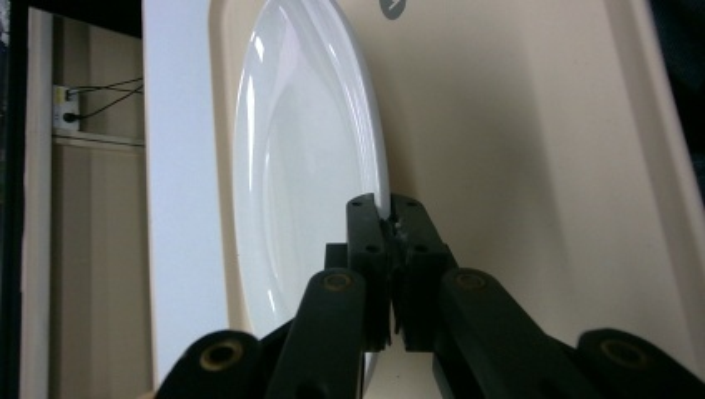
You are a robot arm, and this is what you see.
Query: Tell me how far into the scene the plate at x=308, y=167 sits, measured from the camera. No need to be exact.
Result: 0.20 m
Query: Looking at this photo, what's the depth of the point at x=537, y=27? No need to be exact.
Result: 0.13 m
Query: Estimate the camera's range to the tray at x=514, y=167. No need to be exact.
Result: 0.14 m
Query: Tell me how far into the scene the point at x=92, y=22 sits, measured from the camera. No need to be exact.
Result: 1.36 m
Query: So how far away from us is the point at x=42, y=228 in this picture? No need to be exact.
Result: 1.25 m
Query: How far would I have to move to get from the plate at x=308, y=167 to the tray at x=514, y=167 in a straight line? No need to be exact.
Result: 0.11 m
